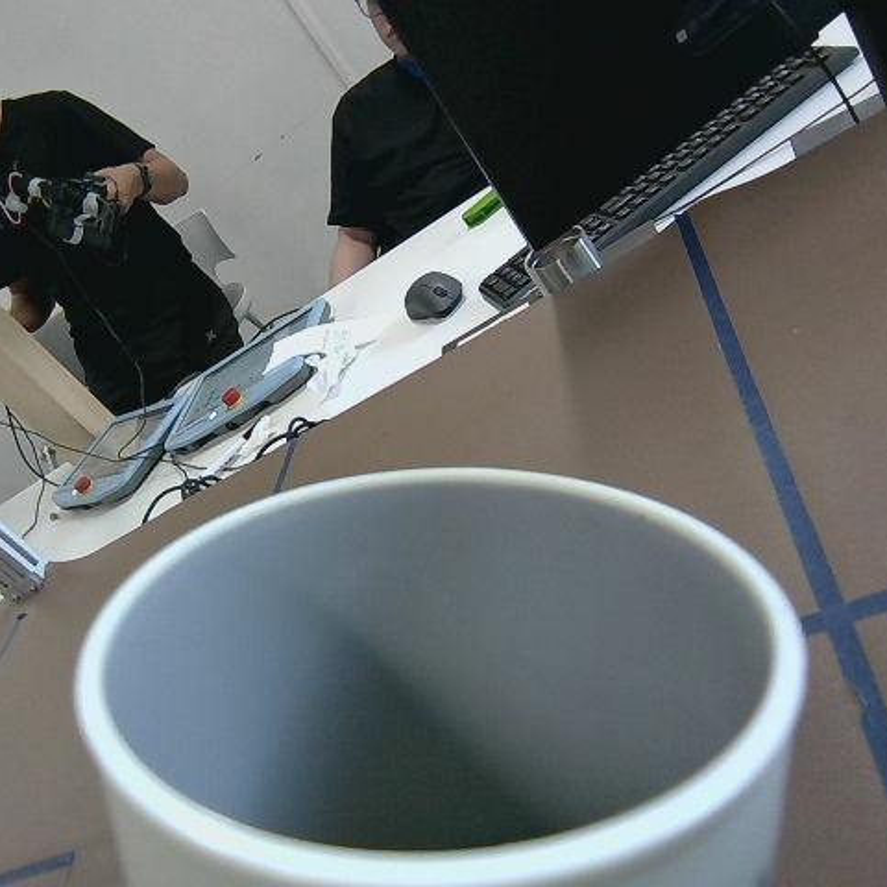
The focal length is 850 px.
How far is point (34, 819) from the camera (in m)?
0.638
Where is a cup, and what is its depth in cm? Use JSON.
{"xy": [427, 647], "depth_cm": 14.2}
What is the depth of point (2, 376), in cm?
162.0
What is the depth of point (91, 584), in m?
0.913
